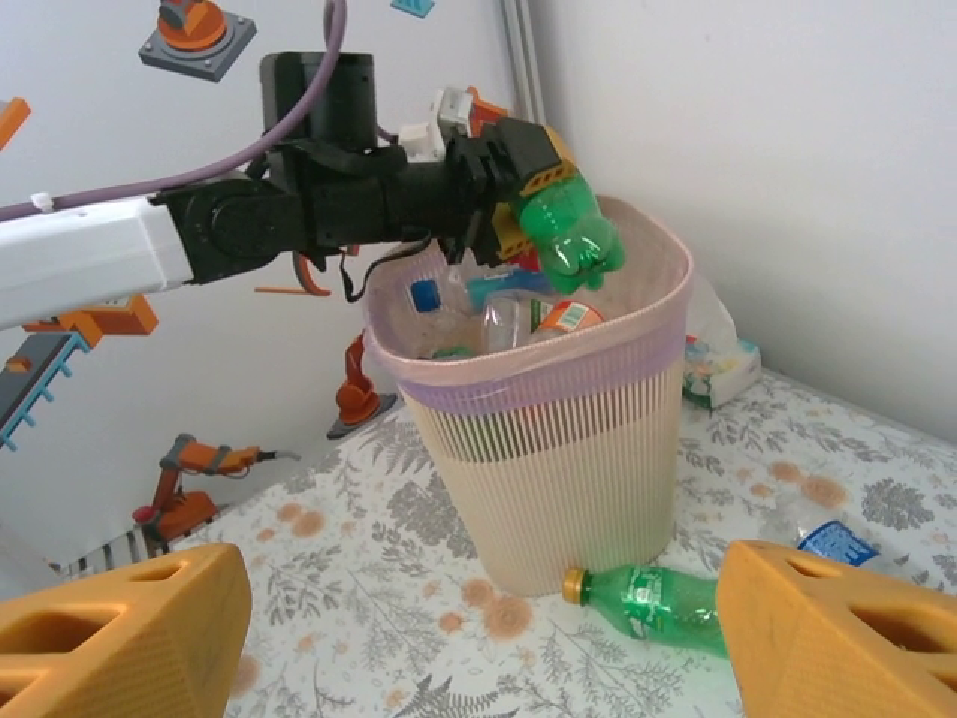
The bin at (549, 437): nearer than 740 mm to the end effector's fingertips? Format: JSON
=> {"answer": true}
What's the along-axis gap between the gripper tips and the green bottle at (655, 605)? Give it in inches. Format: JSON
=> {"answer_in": 10.6}
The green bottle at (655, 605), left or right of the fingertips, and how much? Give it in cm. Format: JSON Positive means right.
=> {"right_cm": 14.2}
